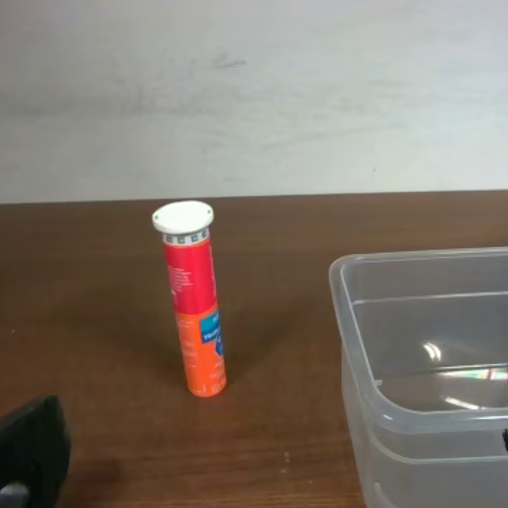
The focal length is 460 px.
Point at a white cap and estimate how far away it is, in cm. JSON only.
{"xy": [181, 218], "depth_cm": 26.3}
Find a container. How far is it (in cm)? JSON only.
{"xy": [472, 325], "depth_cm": 32.4}
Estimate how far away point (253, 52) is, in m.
0.545
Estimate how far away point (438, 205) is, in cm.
60.5
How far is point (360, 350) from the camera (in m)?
0.218
